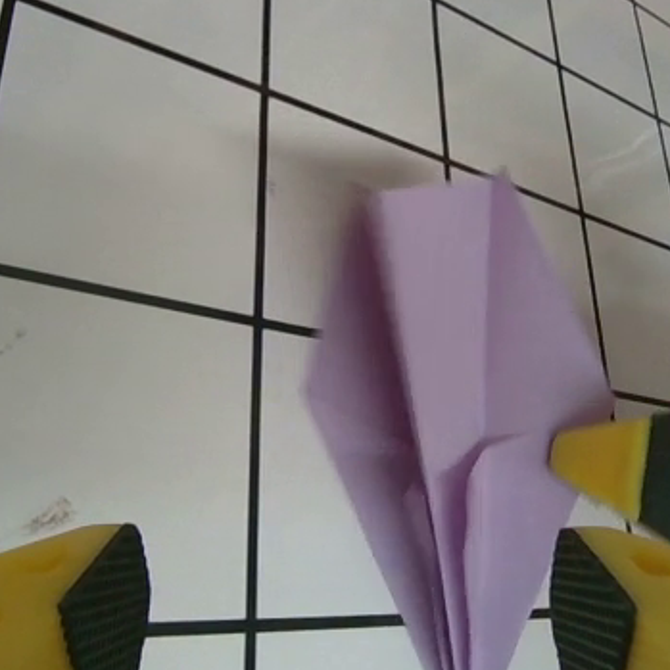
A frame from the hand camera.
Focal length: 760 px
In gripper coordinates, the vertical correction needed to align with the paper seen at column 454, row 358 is 9 cm down.
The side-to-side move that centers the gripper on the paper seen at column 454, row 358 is 4 cm right.
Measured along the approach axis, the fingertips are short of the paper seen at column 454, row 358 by 19 cm.
